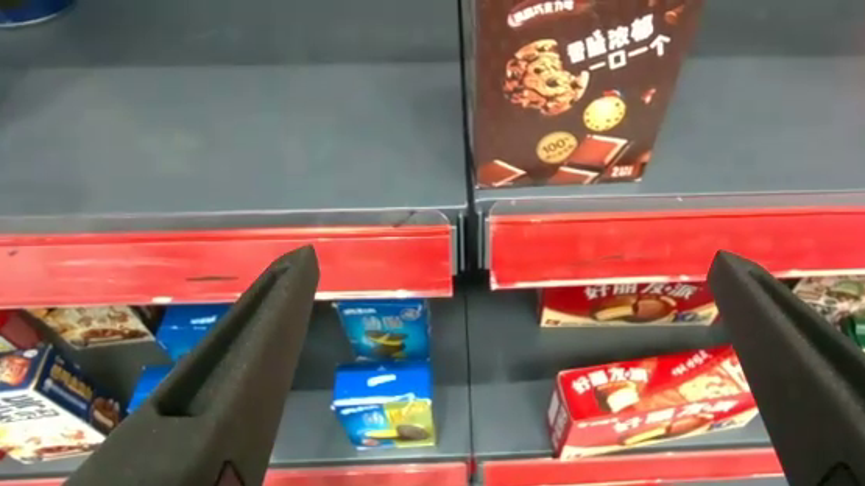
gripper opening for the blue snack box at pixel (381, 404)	3.7 inches
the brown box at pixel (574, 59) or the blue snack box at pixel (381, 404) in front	the brown box
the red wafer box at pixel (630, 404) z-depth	19.7 inches
